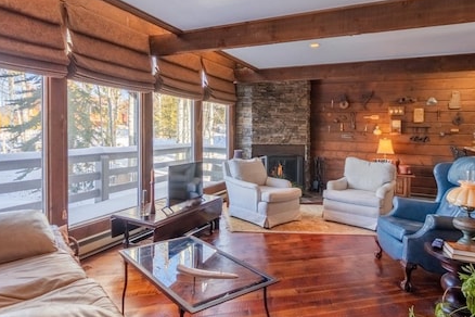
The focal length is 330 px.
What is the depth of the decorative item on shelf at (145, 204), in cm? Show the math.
Edges: (145, 189), (145, 217)
Physical size ≈ 29.8 cm
Size in pixels = 217 − 189 = 28 px
Distance = focal length × physical size ÷ size in pixels = 330 × 29.8 ÷ 28 = 351.2 cm
